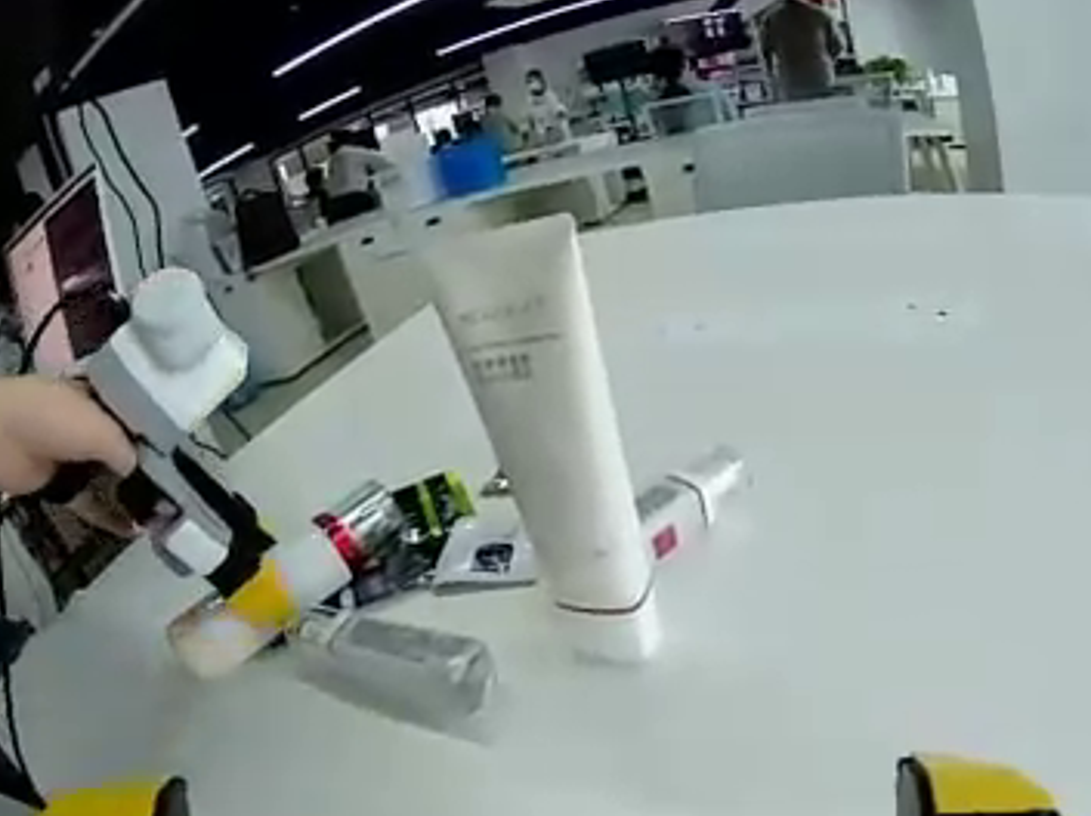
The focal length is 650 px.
I'd like the distance from the camera to the white tube at column 517, row 307. Use a full sentence.
The camera sees the white tube at column 517, row 307 at a depth of 20.7 centimetres.

Quick one: is the white tube at column 517, row 307 under 1.9 centimetres wide?
no

